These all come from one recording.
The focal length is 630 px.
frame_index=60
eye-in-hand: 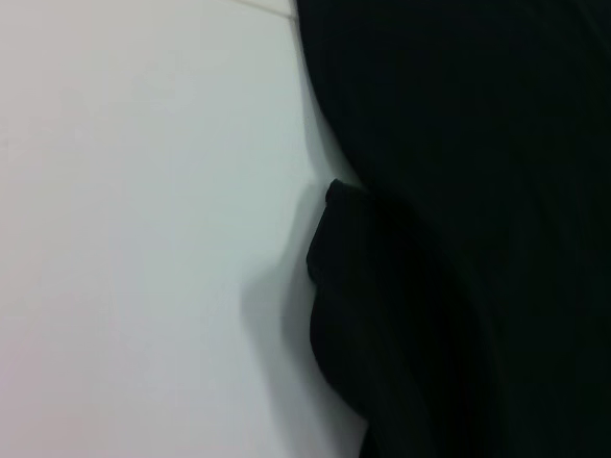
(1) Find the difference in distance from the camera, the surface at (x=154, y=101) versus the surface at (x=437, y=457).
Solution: about 4.8 cm
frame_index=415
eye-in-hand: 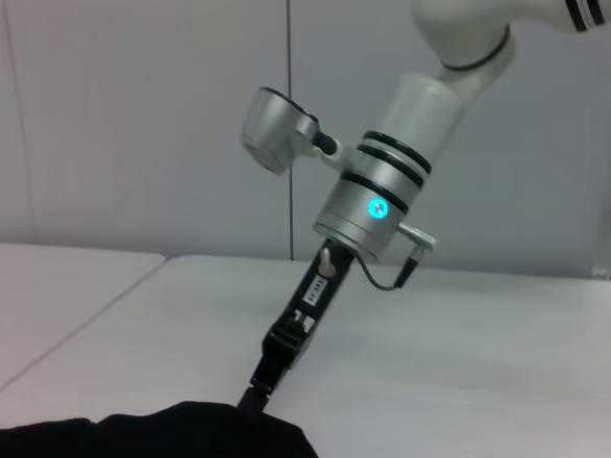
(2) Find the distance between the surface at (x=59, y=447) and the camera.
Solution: about 41.4 cm
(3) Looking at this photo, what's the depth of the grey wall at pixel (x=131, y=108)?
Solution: about 77.6 cm
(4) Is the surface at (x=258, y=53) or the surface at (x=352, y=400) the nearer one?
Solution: the surface at (x=352, y=400)
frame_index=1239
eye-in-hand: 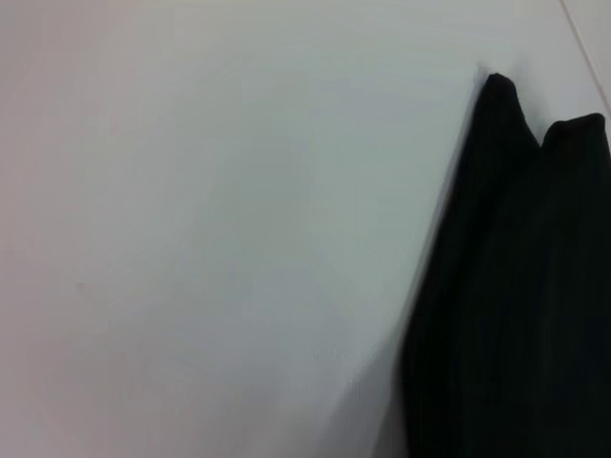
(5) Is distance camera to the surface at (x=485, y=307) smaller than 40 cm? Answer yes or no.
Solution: yes
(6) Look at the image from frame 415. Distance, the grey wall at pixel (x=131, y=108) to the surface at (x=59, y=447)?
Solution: about 46.6 cm
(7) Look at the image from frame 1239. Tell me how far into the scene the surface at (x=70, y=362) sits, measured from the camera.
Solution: about 12.3 cm
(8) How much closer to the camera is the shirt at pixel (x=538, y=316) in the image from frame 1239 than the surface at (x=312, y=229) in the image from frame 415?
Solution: 54.9 cm
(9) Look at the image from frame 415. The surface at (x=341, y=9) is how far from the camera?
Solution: about 69.8 cm
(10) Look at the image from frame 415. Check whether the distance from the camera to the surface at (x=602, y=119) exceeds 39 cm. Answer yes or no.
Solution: yes
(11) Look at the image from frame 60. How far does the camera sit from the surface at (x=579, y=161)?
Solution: about 38.7 cm
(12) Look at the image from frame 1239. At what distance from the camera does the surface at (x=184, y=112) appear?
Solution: about 14.6 cm
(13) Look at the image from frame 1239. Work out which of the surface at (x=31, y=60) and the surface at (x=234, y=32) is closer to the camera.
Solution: the surface at (x=31, y=60)
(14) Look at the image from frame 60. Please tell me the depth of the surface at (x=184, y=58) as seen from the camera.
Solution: about 30.6 cm
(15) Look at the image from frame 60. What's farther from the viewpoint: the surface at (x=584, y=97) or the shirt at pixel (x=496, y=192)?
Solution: the surface at (x=584, y=97)
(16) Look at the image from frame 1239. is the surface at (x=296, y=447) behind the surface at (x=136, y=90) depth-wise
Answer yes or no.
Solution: yes
